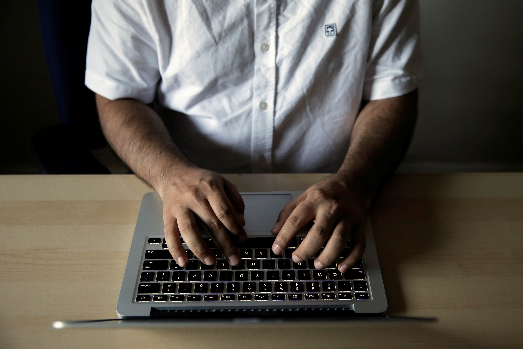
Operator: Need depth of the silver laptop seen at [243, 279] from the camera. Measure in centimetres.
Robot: 50 cm
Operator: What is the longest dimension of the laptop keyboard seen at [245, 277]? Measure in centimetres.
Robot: 28 cm
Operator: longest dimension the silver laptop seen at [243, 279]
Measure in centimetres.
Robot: 31 cm
